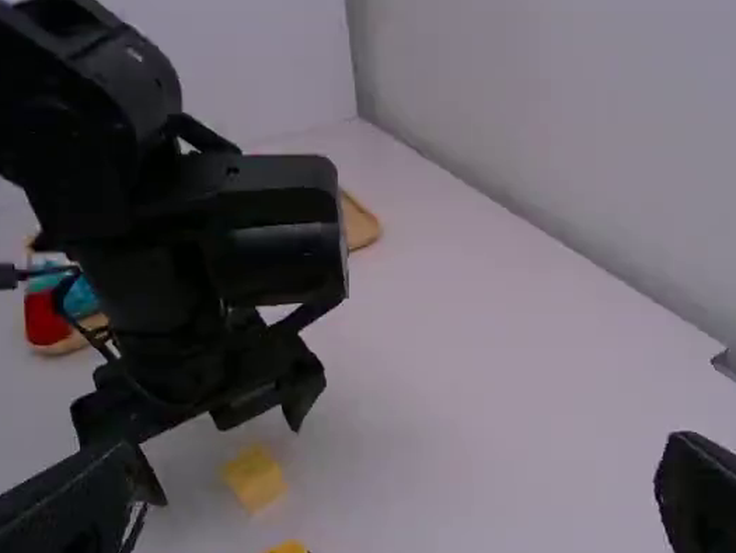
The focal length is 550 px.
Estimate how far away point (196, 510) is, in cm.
37.1
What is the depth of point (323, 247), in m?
0.239
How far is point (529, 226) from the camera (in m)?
0.647
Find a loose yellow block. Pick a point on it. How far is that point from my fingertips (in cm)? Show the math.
Where the fingertips would meet: at (399, 466), depth ≈ 9.5 cm
Loose yellow block: at (253, 476), depth ≈ 37.0 cm
Forward = object depth - fingertip depth = 37.0 - 9.5 = 27.5 cm
Right of the fingertips ≈ -9.7 cm
Down from the fingertips ≈ 10.8 cm
Total distance = √(forward² + right² + down²) = √(27.5² + (-9.7)² + 10.8²) = 31.1 cm
